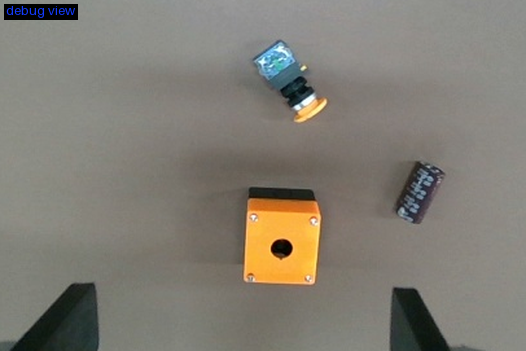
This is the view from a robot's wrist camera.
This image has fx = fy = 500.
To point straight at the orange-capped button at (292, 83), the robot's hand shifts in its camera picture up.
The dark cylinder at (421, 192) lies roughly 39.7 centimeters from the fingertips.
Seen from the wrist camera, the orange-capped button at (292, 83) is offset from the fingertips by 2.4 centimeters right.
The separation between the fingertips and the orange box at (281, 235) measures 33.5 centimeters.
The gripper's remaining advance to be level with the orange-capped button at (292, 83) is 34.0 centimeters.
